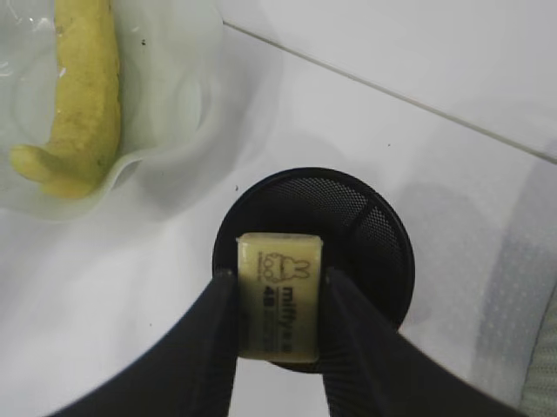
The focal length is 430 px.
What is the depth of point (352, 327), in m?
0.086
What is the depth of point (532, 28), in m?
0.330
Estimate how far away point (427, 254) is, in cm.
27.6
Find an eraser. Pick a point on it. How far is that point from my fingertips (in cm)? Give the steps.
Where the fingertips would meet: pixel (275, 281), depth: about 12.1 cm
Eraser: pixel (281, 294), depth: about 11.0 cm
Ahead = object depth - fingertip depth = 11.0 - 12.1 = -1.1 cm
Right of the fingertips: about 0.2 cm
Down from the fingertips: about 0.1 cm
Straight-line distance = sqrt(ahead^2 + right^2 + down^2) = sqrt((-1.1)^2 + 0.2^2 + 0.1^2) = 1.1 cm
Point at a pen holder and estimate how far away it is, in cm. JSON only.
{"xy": [365, 226], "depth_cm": 20.0}
